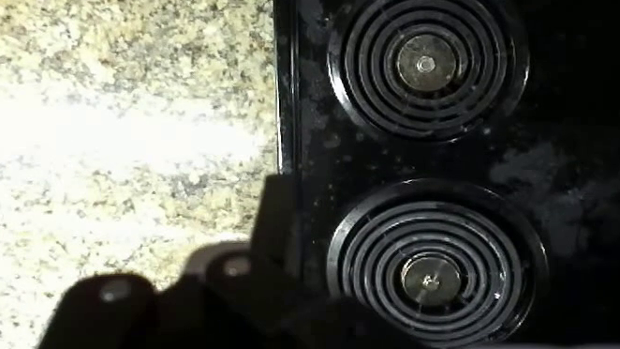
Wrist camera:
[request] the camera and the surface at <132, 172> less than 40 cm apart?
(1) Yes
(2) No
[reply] (2)
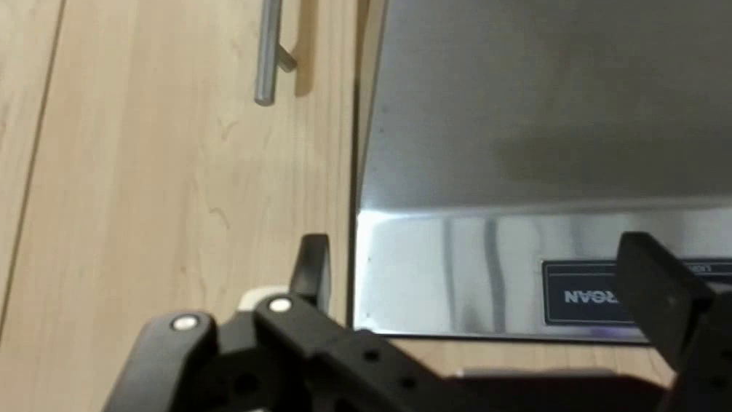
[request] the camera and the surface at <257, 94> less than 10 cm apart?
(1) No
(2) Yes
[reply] (1)
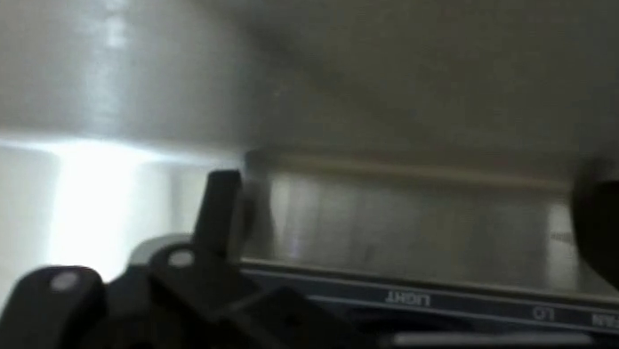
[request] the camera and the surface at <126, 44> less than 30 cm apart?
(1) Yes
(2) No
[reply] (1)
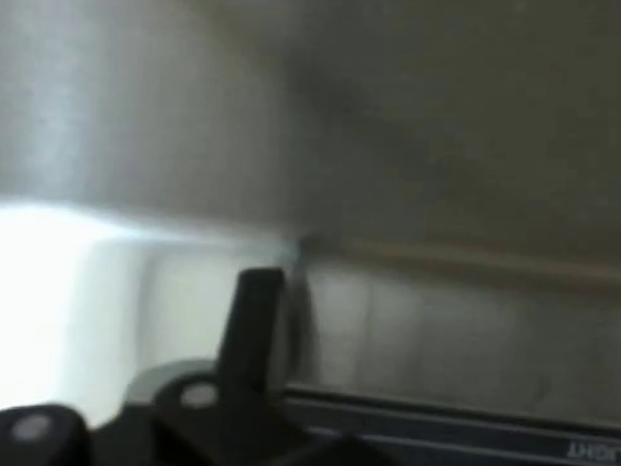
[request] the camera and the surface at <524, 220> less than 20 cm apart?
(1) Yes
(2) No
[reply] (1)
